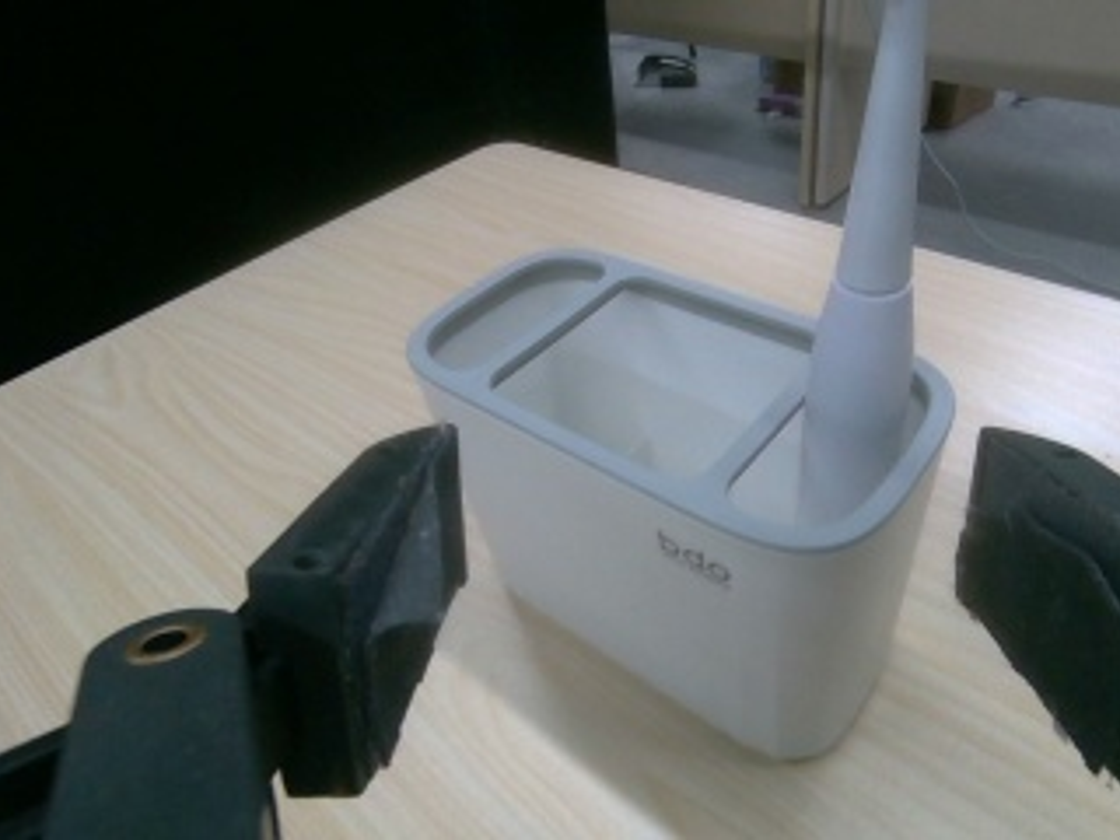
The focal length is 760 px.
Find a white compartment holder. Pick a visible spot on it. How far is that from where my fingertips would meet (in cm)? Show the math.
Where the fingertips would meet: at (702, 464), depth ≈ 11.2 cm
White compartment holder: at (610, 376), depth ≈ 27.4 cm
Forward = object depth - fingertip depth = 27.4 - 11.2 = 16.2 cm
Right of the fingertips ≈ -2.0 cm
Down from the fingertips ≈ -2.2 cm
Total distance = √(forward² + right² + down²) = √(16.2² + (-2.0)² + (-2.2)²) = 16.5 cm
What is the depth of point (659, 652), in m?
0.23
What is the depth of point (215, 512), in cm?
34.2
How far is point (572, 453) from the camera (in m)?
0.19
